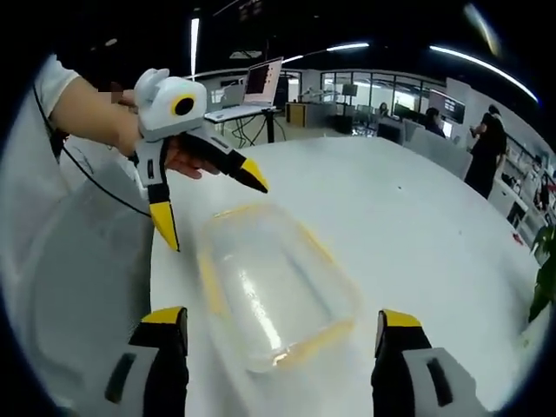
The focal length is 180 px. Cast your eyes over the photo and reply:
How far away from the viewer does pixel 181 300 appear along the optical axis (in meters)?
0.196

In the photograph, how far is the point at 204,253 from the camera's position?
26.0 cm

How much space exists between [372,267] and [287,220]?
0.525 ft

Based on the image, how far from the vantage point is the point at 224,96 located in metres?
4.372

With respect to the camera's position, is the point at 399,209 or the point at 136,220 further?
the point at 399,209

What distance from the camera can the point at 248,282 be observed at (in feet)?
0.728

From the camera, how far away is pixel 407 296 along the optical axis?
0.621 feet

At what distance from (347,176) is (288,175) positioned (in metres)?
0.157

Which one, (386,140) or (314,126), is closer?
(386,140)

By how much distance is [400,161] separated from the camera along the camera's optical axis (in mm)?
606

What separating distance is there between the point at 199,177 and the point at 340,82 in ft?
20.695

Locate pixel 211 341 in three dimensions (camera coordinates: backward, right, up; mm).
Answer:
(-158, -73, -130)

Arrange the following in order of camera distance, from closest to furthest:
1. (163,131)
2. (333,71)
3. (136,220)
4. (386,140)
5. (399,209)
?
(163,131) → (136,220) → (399,209) → (386,140) → (333,71)

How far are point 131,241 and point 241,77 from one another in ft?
19.788

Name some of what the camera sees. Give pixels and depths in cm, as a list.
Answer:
- laptop [261,82]: 66.0 cm
- container [274,291]: 21.2 cm

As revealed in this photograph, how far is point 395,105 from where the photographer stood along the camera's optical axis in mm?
3113

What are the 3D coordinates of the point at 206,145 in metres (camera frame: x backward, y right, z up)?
(-0.195, -0.087, 0.093)

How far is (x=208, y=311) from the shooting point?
0.188 metres
